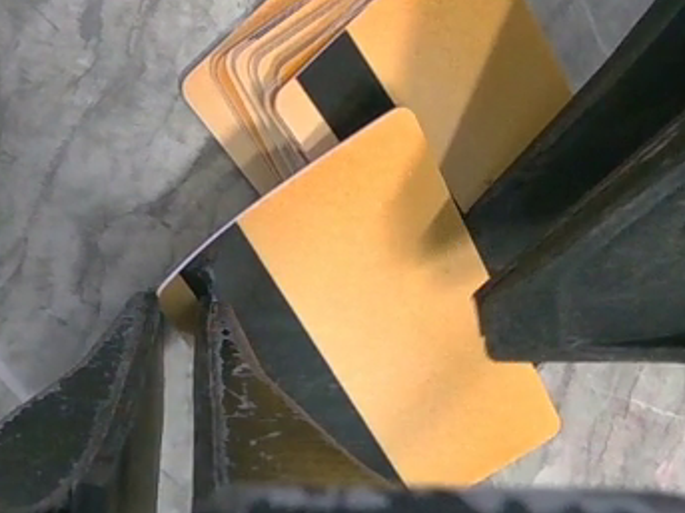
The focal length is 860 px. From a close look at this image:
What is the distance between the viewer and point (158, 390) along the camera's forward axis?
0.10 meters

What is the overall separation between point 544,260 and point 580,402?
3.74 inches

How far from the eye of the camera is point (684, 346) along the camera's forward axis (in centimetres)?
14.1

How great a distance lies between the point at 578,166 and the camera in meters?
0.16

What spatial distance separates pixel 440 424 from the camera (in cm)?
17.9

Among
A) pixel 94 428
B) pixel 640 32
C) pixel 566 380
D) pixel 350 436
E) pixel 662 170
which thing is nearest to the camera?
pixel 94 428

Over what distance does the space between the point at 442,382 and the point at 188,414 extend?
9.1cm

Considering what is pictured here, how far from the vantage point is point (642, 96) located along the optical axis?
0.15 meters

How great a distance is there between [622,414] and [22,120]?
16.7 cm

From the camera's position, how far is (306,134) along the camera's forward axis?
0.15 m

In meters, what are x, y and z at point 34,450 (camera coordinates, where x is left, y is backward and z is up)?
(0.029, -0.079, -0.018)

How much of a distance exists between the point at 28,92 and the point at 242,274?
0.05 m

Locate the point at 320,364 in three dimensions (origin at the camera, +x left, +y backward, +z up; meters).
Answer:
(0.005, -0.162, -0.020)

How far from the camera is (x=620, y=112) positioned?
0.15 metres

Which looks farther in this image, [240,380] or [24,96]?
[24,96]

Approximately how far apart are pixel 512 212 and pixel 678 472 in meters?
0.12

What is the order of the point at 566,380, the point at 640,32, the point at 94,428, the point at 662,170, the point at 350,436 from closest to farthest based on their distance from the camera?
the point at 94,428, the point at 662,170, the point at 640,32, the point at 350,436, the point at 566,380

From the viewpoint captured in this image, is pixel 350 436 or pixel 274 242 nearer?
pixel 274 242

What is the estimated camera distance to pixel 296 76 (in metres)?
0.14

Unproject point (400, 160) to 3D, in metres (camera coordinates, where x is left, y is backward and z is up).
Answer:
(-0.010, -0.155, 0.017)

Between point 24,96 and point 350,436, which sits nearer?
point 24,96

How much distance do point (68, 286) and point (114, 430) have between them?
0.06 metres

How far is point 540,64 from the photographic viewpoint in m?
0.17
